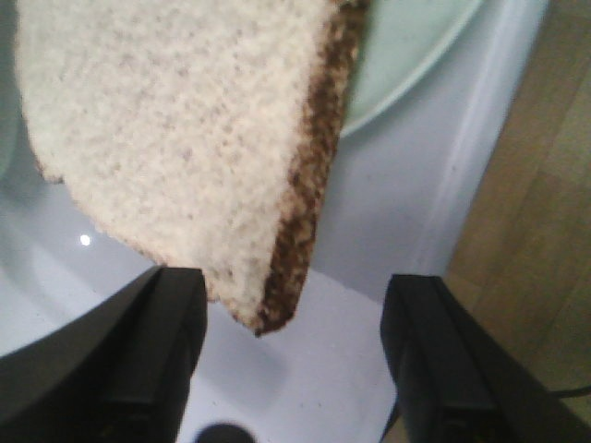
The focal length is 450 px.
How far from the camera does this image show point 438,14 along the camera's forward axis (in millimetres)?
120

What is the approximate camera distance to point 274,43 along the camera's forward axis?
4.66 inches

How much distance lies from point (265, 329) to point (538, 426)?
0.078m

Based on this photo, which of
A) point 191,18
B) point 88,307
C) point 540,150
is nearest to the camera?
point 191,18

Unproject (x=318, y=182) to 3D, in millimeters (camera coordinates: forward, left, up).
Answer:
(121, -6, 5)

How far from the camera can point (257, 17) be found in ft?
0.395

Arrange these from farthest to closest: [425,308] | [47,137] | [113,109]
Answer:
[47,137] > [113,109] > [425,308]

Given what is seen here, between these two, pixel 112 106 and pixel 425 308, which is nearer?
pixel 425 308

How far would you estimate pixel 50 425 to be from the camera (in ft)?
0.207

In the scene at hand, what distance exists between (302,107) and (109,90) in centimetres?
7.9

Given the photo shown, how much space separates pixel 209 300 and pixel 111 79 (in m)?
0.082

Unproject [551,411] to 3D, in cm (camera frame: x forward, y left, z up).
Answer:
(7.0, -3.9, -3.2)

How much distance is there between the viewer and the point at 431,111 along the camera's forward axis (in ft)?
0.428

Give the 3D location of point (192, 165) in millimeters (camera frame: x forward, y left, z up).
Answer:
(140, 32, 11)

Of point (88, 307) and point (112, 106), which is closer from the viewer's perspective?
point (112, 106)

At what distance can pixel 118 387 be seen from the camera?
2.93 inches

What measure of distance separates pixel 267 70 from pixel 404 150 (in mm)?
48

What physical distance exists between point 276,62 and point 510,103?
6.5 cm

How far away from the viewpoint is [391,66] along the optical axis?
13.0cm

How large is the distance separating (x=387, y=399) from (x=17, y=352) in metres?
0.123

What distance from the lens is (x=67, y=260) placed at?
0.839 ft

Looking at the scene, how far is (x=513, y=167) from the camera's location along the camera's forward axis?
82.1cm
